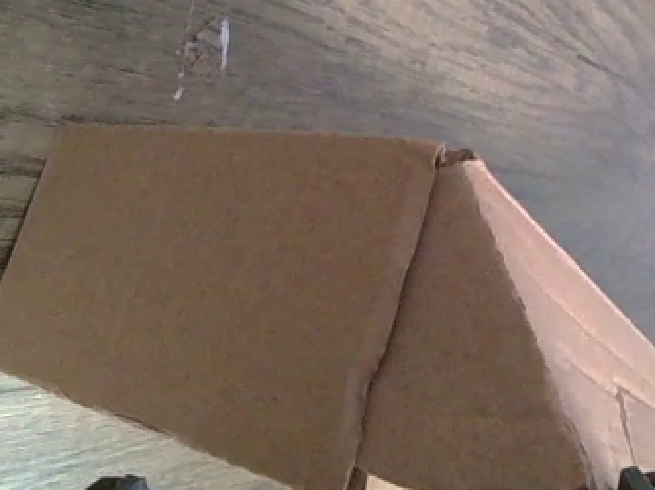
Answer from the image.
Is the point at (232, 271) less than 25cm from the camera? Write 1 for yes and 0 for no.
1
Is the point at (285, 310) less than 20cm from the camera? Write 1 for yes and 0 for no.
1
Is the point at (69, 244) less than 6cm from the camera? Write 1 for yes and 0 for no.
0
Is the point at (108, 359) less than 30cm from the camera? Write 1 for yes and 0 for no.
1
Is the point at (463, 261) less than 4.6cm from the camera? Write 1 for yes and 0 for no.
0
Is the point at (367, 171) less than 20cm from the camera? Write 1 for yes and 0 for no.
1
